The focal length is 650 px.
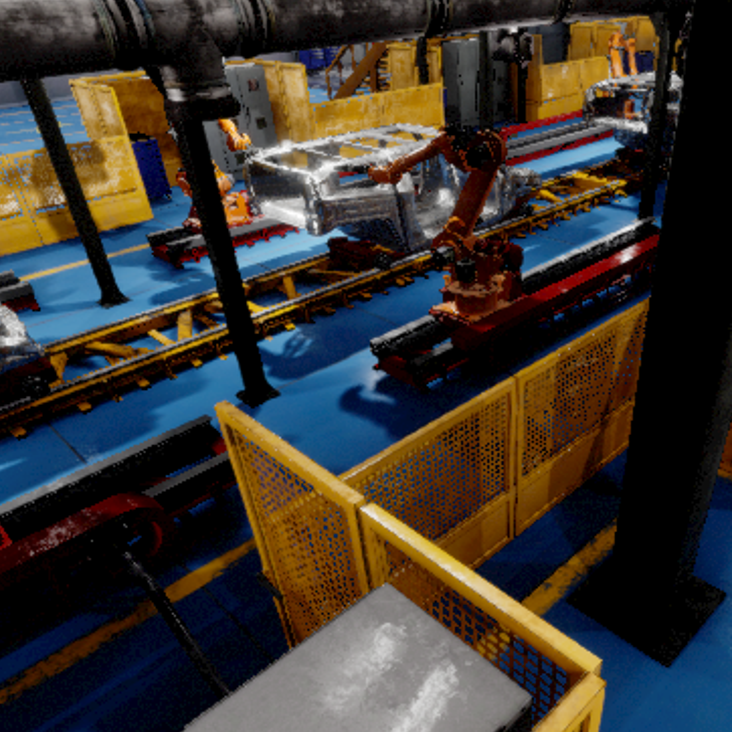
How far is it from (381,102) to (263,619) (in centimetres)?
1422

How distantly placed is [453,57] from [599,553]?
17477mm

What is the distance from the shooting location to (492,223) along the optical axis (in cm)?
1075

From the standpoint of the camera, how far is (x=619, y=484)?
542 centimetres

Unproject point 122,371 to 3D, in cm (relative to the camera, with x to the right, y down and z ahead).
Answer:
(-265, 13, 789)

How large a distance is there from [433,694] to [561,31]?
35.6 meters

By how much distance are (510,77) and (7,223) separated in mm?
14469

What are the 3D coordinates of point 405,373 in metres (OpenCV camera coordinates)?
(0.48, 0.11, 7.22)

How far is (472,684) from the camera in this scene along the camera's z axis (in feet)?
5.31

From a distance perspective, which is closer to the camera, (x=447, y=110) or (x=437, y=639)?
(x=437, y=639)

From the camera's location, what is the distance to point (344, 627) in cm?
185

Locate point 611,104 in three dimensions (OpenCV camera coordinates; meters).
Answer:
(5.50, -5.70, 14.40)

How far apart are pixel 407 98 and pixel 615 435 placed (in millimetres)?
13292

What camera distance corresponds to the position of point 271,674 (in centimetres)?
175

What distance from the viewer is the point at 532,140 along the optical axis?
1657 centimetres

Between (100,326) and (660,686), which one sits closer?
(660,686)

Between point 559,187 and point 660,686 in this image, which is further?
point 559,187

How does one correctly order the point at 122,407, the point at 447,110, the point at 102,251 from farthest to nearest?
the point at 447,110, the point at 102,251, the point at 122,407

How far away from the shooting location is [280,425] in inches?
273

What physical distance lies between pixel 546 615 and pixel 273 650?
75.8 inches

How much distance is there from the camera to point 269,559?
3372 millimetres

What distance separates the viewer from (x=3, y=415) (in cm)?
729

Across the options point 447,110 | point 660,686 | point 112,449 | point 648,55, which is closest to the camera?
point 660,686
